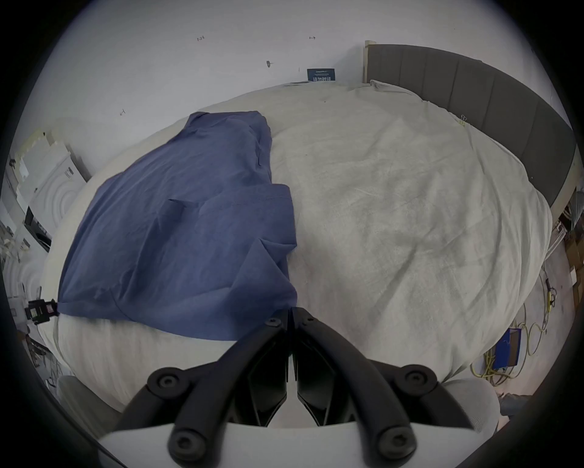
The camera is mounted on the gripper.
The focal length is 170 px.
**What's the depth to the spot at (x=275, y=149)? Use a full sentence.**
From the viewpoint of this photo, the spot at (x=275, y=149) is 10 inches away.

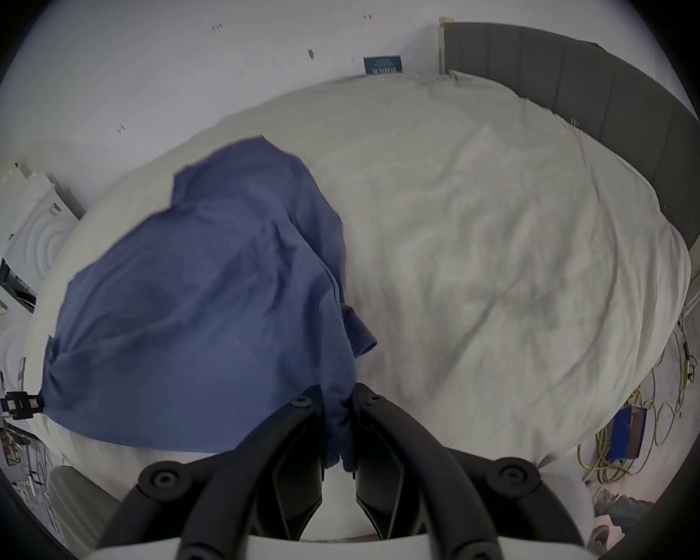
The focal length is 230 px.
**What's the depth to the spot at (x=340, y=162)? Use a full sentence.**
From the viewpoint of this photo, the spot at (x=340, y=162) is 11 inches away.

